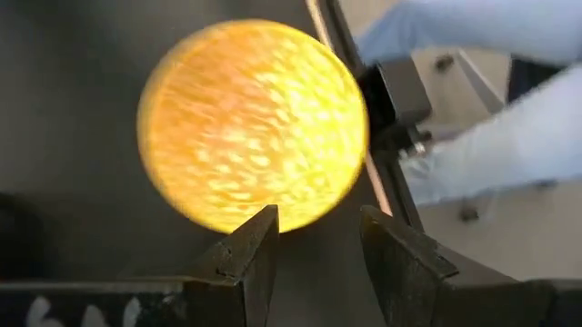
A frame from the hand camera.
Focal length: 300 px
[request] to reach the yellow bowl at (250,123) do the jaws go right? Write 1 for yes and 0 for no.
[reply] 0
